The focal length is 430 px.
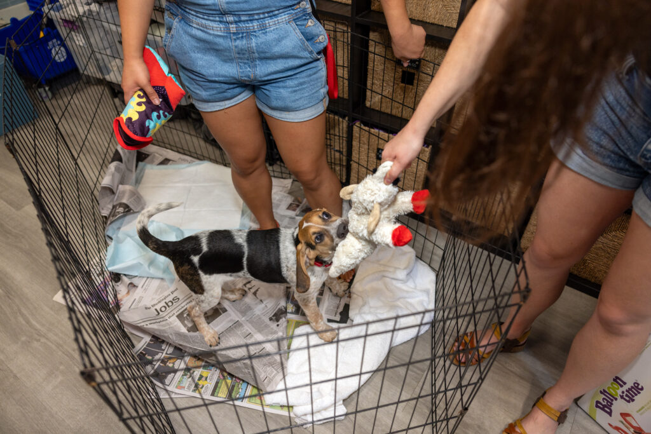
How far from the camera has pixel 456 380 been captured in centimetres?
168

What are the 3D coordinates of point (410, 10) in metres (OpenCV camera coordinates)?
(0.34, -0.84, 1.75)

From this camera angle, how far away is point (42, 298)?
2.00 metres

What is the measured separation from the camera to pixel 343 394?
1.59 meters

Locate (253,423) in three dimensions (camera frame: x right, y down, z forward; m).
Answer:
(-0.26, 0.76, 1.58)

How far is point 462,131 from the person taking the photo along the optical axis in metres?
0.80

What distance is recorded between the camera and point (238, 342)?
5.87 feet

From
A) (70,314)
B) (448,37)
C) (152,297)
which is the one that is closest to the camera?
(70,314)

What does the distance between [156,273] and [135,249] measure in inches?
6.9

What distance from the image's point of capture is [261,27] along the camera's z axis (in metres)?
1.32

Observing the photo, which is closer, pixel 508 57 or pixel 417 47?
pixel 508 57

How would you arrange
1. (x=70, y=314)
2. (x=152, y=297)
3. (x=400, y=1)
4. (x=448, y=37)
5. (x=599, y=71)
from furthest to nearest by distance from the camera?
(x=152, y=297) → (x=448, y=37) → (x=400, y=1) → (x=70, y=314) → (x=599, y=71)

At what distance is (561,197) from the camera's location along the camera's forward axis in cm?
109

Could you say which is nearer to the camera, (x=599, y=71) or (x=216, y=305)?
(x=599, y=71)

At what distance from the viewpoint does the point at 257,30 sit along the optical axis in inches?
52.0

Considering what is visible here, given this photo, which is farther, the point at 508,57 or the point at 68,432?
the point at 68,432

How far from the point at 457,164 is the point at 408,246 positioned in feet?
4.19

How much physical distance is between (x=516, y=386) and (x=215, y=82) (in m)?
1.56

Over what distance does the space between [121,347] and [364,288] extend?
0.97m

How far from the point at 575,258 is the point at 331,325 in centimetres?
96

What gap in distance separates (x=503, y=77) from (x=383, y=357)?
50.0 inches

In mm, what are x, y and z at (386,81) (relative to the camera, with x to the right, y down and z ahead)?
(276, -618, 1968)

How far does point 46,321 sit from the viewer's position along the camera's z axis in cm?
192
